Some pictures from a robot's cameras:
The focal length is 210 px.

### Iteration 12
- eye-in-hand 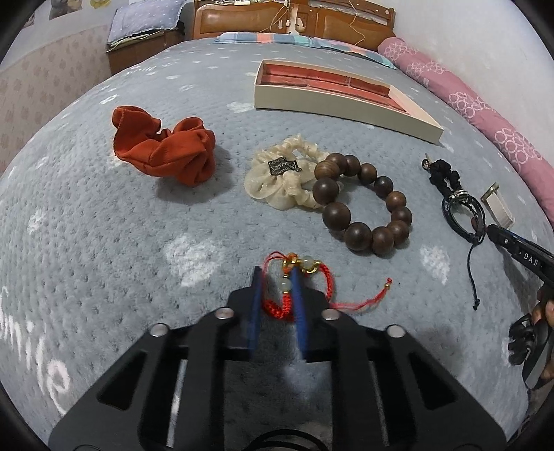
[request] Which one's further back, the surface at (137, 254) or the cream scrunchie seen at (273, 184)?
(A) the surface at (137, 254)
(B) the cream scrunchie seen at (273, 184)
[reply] (B) the cream scrunchie seen at (273, 184)

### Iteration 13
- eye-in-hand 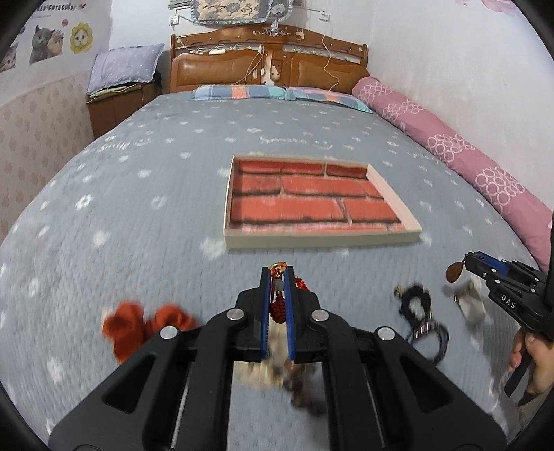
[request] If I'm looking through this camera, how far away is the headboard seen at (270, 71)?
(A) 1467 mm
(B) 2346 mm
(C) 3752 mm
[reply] (A) 1467 mm
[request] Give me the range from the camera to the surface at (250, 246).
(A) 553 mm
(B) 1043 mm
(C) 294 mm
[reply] (C) 294 mm
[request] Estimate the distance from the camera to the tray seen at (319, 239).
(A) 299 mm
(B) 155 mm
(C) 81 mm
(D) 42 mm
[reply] (A) 299 mm
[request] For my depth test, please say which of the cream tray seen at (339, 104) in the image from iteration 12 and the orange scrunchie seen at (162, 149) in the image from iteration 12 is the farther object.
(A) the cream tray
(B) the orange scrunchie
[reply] (A) the cream tray
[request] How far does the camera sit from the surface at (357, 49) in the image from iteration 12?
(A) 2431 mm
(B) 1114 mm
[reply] (B) 1114 mm
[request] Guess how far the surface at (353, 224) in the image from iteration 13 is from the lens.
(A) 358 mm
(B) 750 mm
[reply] (A) 358 mm
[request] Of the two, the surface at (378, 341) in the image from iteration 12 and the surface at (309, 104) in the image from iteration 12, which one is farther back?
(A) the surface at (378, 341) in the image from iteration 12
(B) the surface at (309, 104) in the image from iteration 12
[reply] (B) the surface at (309, 104) in the image from iteration 12
